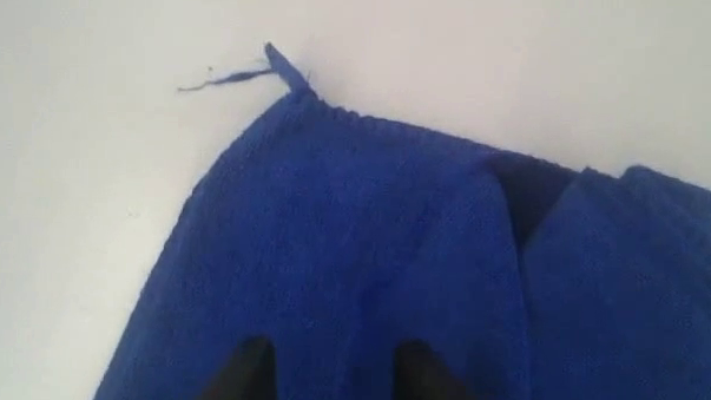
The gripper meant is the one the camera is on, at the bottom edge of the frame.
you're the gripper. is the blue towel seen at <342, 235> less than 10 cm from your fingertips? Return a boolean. true
